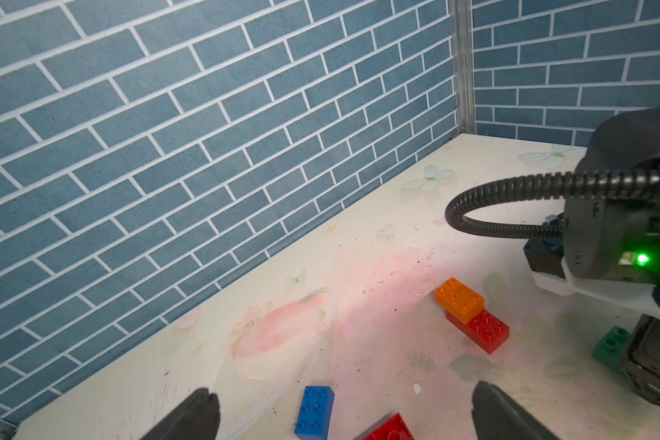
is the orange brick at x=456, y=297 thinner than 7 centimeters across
Yes
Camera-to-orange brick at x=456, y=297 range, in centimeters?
Depth: 32.0 centimeters.
